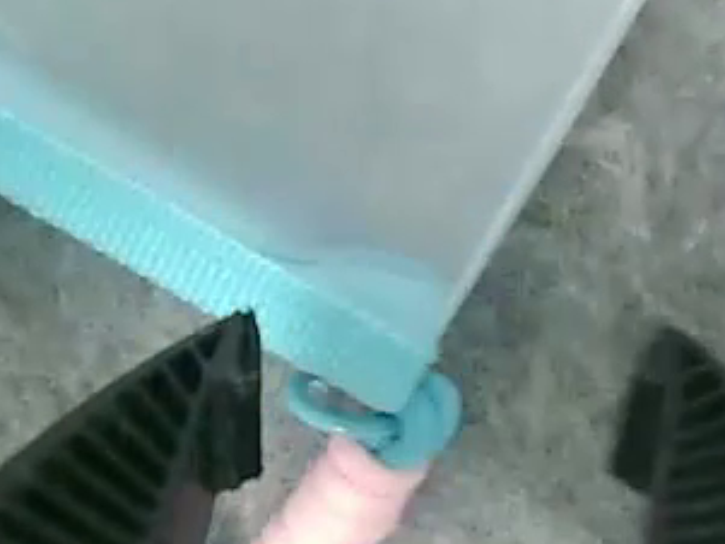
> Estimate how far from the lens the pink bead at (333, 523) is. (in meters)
0.169
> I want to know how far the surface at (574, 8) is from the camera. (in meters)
0.167
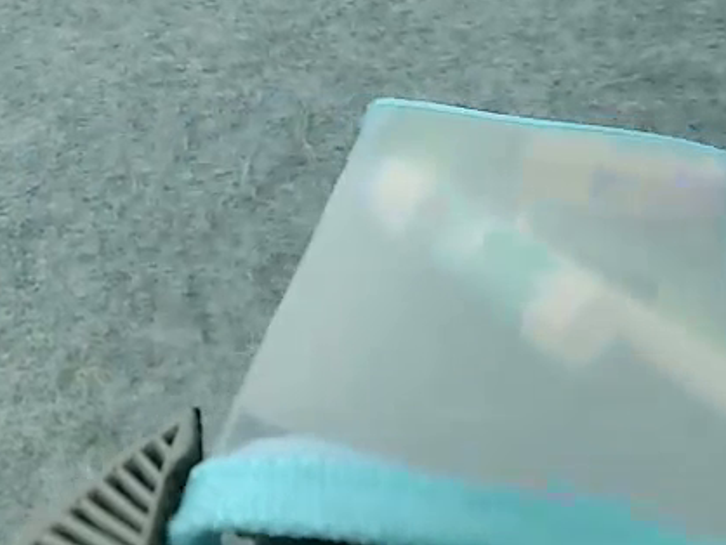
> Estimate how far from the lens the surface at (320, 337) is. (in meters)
0.226
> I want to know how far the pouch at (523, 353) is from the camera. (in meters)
0.214
